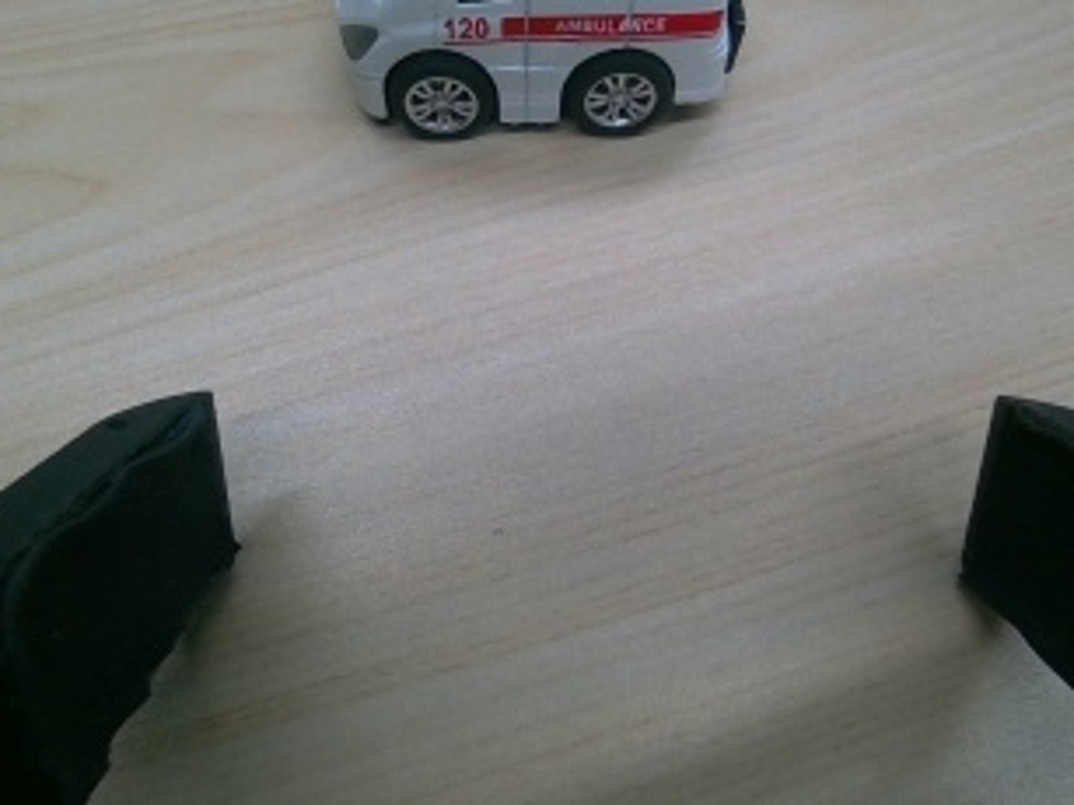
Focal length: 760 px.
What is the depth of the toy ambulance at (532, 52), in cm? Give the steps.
Actual size ≈ 5.9 cm
Endpoints: (344, 52), (736, 52)
Size in the image = 736 - 344 = 392 px
Distance = focal length × actual size / size in the image = 760 × 5.9 / 392 = 11.4 cm
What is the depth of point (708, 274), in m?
0.114
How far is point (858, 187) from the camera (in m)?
0.122
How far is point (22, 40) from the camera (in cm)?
13.9
